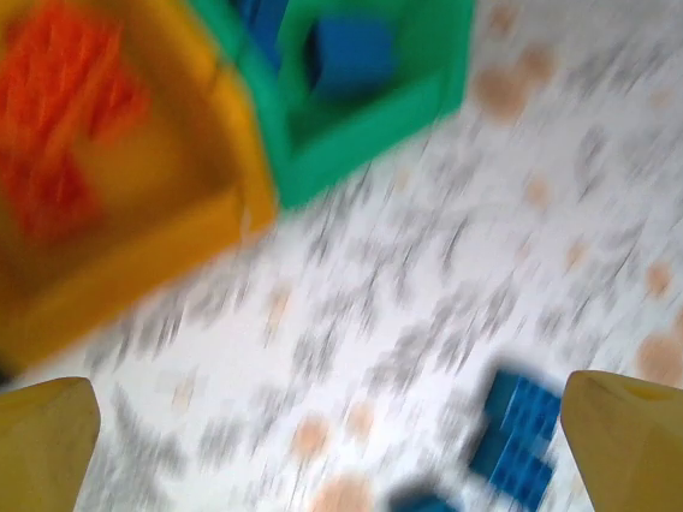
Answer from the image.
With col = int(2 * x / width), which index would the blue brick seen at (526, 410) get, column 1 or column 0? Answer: Column 1
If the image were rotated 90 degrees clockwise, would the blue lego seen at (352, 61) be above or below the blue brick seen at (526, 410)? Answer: Above
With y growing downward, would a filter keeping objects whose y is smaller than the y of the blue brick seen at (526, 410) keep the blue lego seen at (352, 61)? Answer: Yes
